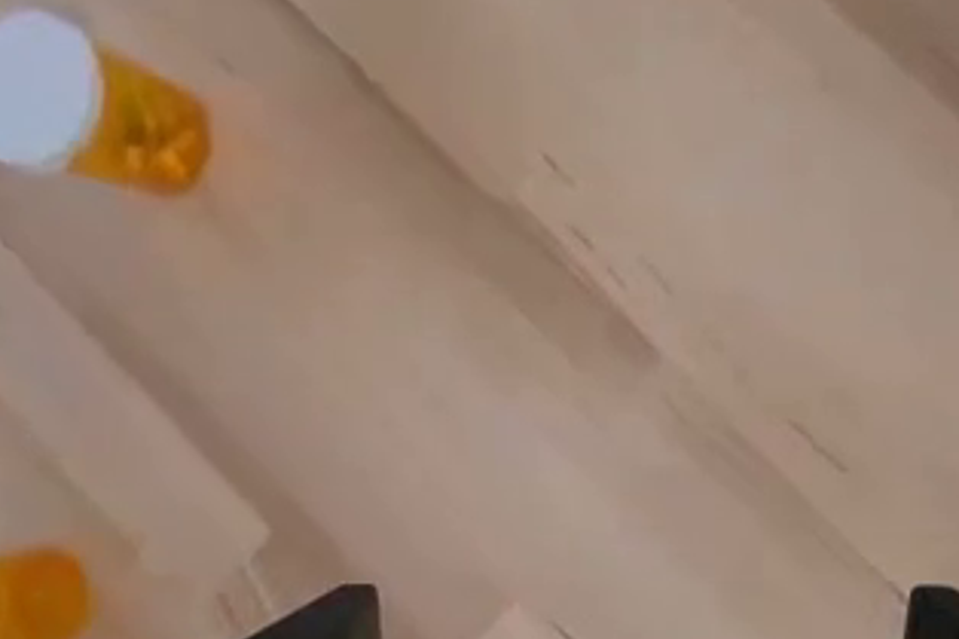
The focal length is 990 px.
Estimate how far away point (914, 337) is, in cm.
29.5
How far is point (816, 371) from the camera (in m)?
0.302
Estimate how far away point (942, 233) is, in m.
0.291
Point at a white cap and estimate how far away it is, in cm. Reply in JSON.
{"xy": [35, 84], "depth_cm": 28.7}
